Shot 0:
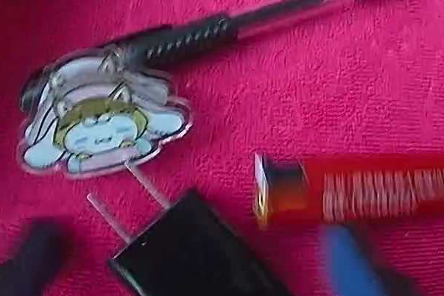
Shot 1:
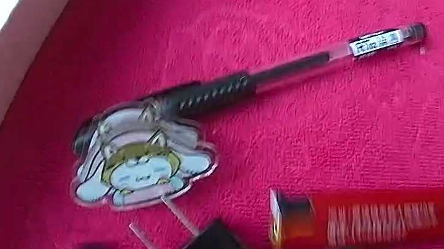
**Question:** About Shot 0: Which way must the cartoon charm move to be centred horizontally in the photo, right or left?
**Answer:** Right

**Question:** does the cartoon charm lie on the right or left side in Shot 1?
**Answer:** Left

